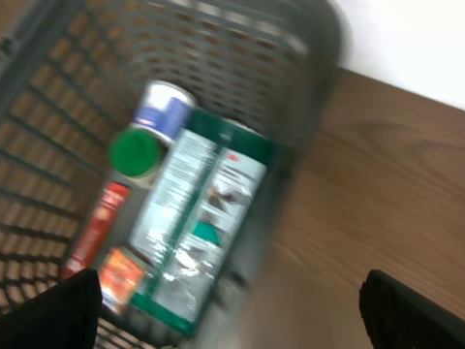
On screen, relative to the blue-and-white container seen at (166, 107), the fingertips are lower.
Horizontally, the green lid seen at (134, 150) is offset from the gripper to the left.
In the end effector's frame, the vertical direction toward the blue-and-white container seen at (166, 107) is down.
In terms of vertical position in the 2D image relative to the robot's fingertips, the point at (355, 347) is further down.
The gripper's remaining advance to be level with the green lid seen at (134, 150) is 33.5 cm.
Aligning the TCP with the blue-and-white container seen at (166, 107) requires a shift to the left.
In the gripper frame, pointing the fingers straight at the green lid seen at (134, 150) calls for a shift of 13.0 cm left and 9.0 cm down.
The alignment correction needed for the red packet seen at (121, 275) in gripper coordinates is 14.5 cm left and 23.9 cm down.
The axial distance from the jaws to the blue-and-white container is 39.0 cm.
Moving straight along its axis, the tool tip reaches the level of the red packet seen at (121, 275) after 25.2 cm.
